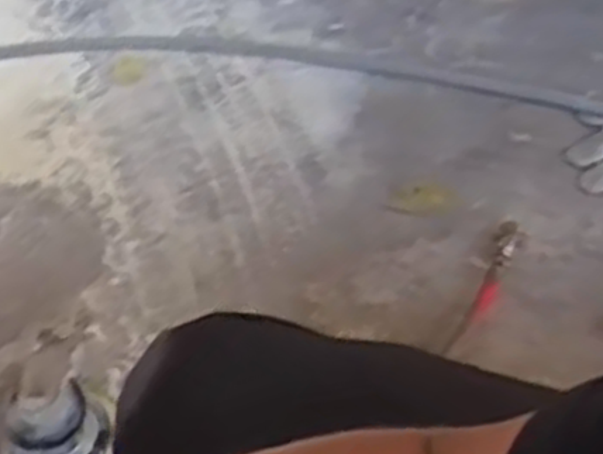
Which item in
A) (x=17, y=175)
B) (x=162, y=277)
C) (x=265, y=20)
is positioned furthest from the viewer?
(x=265, y=20)

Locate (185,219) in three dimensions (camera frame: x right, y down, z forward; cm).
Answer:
(-12.4, -0.8, 113.9)

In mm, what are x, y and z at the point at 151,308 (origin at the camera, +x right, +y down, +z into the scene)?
(-150, 81, 1061)

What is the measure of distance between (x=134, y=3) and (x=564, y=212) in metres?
0.645

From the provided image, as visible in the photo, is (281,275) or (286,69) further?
(286,69)

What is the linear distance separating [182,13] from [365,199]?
42.1cm

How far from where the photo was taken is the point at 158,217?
1.150 m

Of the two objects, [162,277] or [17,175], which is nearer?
[162,277]

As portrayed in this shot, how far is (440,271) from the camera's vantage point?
1065 millimetres

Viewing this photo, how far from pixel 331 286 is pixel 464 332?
14.4cm

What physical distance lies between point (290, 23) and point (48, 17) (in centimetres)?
32.2

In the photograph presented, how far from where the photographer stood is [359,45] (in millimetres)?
1303

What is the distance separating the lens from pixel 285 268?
3.562ft

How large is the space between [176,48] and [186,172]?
0.769 feet

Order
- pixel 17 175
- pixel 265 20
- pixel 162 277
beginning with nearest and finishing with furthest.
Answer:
pixel 162 277, pixel 17 175, pixel 265 20

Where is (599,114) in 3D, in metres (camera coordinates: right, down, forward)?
(0.326, -0.122, 1.175)

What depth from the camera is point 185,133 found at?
4.030 feet

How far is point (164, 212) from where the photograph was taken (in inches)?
45.43

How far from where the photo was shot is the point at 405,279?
3.488 ft

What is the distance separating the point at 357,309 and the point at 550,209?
21.8cm

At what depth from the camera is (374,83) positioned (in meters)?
1.245

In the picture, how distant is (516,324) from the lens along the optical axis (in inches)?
39.85

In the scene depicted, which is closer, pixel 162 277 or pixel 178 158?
pixel 162 277
